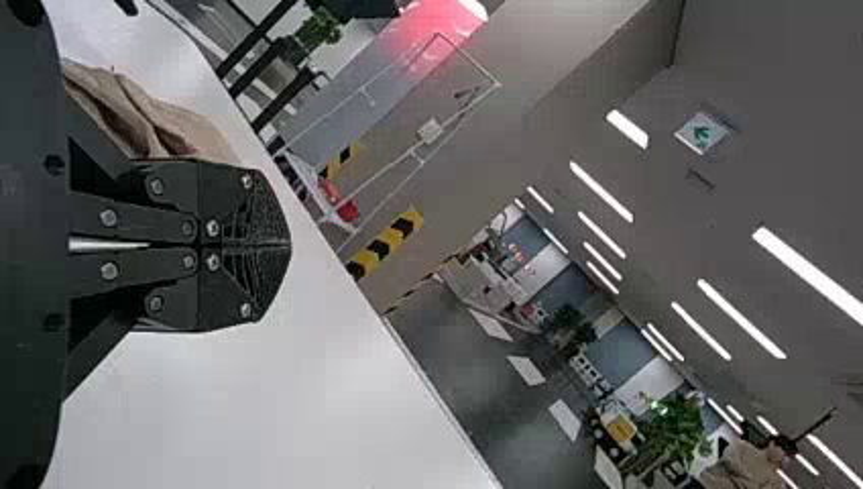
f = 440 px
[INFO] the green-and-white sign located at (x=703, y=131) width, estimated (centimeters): 21.5
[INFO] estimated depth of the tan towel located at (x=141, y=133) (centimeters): 47.1
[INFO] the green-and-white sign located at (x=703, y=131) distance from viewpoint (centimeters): 294.1
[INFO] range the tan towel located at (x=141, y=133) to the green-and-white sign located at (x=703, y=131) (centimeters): 330.0
